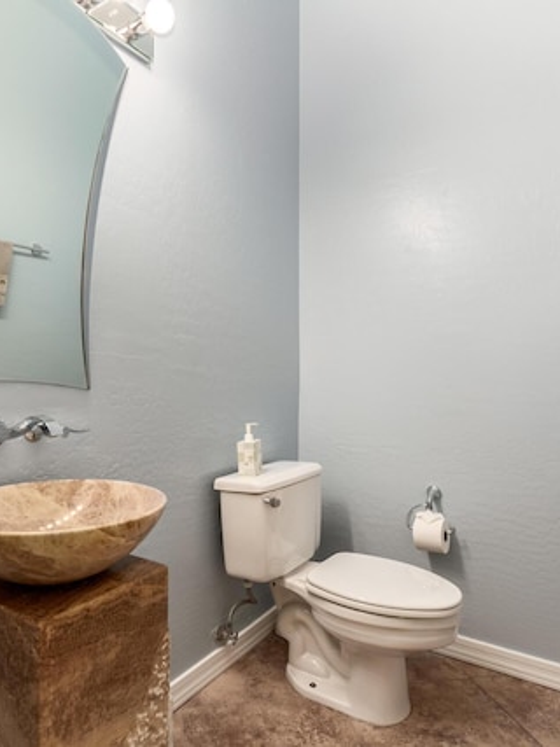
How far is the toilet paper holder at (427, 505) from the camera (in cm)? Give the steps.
Endpoints: (441, 488), (408, 529)
Real size ≈ 19.7 cm
Apparent size = √((441 − 408)² + (529 − 488)²) = 53 px
Focal length ≈ 520 px
Distance from the camera = focal length × real size ÷ apparent size = 520 × 19.7 ÷ 53 = 193.3 cm
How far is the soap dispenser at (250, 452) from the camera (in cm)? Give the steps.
Endpoints: (247, 422), (250, 476)
Real size ≈ 19.0 cm
Apparent size = √((250 − 247)² + (476 − 422)²) = 54 px
Distance from the camera = focal length × real size ÷ apparent size = 520 × 19.0 ÷ 54 = 183.0 cm
